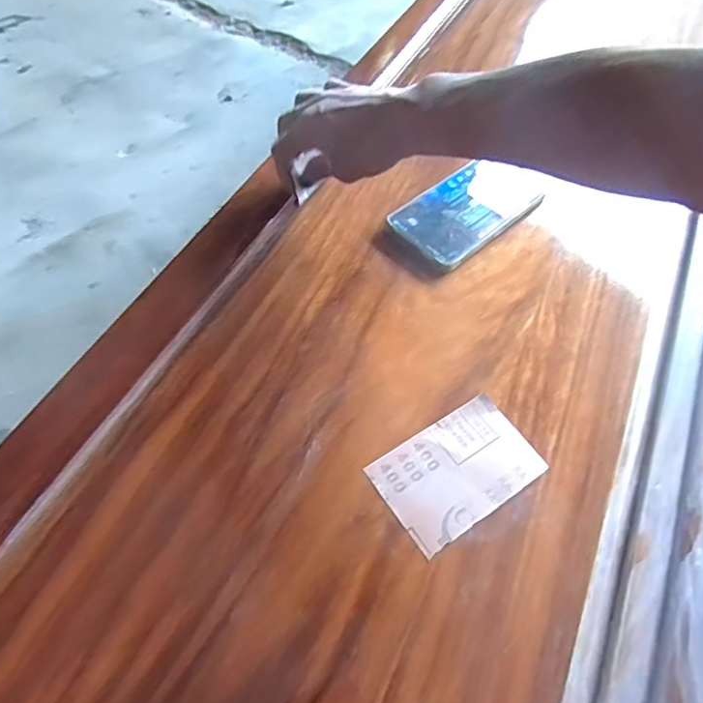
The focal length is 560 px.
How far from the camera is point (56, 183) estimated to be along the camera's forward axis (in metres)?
0.835

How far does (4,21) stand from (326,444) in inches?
45.86

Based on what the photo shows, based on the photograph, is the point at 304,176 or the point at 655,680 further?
the point at 304,176

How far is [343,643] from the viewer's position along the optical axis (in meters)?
0.332

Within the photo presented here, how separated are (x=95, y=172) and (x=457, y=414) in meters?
0.732

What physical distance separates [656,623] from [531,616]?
75 millimetres

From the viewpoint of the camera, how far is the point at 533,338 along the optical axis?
462 millimetres

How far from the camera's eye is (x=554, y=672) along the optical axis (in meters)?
0.327

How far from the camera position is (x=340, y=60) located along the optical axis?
1101 mm

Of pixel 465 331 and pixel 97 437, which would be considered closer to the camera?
pixel 97 437

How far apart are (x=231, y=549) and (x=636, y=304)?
15.33 inches

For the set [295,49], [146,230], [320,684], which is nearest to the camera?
[320,684]

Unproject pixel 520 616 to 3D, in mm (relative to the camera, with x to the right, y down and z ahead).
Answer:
(104, 163, 343)

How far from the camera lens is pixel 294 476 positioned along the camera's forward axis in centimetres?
38.0

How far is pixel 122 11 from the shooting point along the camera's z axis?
3.632 ft

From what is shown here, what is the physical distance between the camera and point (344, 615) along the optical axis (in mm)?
340

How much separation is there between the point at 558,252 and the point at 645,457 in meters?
0.202

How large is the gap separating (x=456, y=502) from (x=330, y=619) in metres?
0.113

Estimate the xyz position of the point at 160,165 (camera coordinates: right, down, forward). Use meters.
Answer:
(-0.308, -0.299, 0.893)

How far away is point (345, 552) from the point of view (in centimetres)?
35.7

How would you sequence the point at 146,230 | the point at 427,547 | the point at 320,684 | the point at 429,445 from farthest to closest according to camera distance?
the point at 146,230 > the point at 429,445 > the point at 427,547 > the point at 320,684

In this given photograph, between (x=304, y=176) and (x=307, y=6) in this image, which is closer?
(x=304, y=176)

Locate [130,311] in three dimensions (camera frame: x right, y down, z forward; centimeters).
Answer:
(-17.2, -3.1, 42.9)
